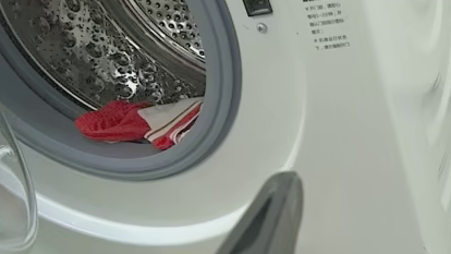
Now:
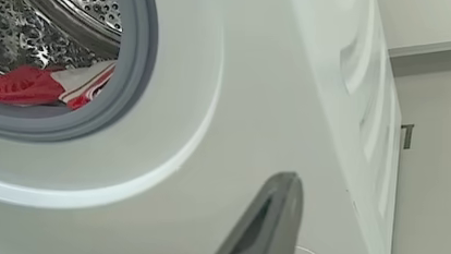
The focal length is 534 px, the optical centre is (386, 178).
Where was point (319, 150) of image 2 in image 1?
[396, 200]
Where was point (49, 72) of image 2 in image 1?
[136, 108]
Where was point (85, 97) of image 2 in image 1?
[170, 138]
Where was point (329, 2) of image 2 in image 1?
[413, 49]
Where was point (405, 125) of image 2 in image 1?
out of view
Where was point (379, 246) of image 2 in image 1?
out of view
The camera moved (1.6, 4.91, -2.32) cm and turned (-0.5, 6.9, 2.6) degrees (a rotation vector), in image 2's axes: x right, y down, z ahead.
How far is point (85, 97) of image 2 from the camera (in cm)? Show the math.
Match in image 1: (170, 138)
Lens distortion: small
Without the rotation = (170, 138) rotated by (0.5, -6.9, -2.6) degrees = (89, 143)
Disparity in y = 143 - 97 = 46 px
Pixels from centre = 143 - 178 = -35 px
Depth = (focal length * move down - pixels from centre * move ahead) / disparity = (534 * 4.91 - (-35) * (-2.32)) / 46 = (2621.94 - 81.2) / 46 = 2540.74 / 46 = 55.2 cm
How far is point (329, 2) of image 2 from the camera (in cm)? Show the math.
Match in image 1: (413, 49)
Lens distortion: small
Without the rotation = (413, 49) rotated by (0.5, -6.9, -2.6) degrees = (343, 44)
Disparity in y = 44 - 2 = 42 px
Pixels from centre = 44 - 178 = -134 px
Depth = (focal length * move down - pixels from centre * move ahead) / disparity = (534 * 4.91 - (-134) * (-2.32)) / 42 = (2621.94 - 310.88) / 42 = 2311.06 / 42 = 55.0 cm
